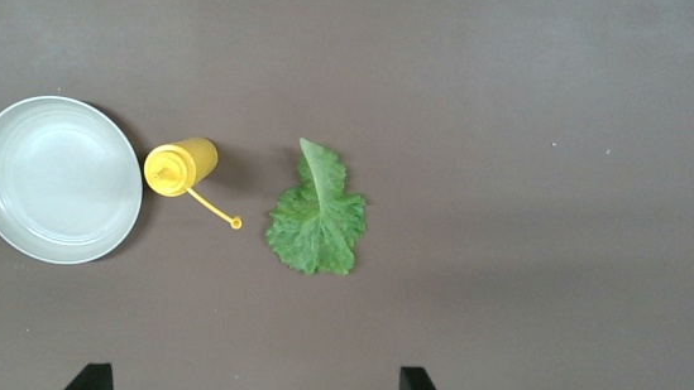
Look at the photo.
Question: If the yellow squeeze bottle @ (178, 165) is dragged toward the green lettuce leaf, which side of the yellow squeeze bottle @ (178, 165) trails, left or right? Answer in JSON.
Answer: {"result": "left"}

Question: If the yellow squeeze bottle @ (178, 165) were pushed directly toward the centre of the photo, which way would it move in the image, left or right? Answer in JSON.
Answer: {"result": "right"}

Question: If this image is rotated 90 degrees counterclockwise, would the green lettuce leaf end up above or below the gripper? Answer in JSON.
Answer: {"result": "above"}

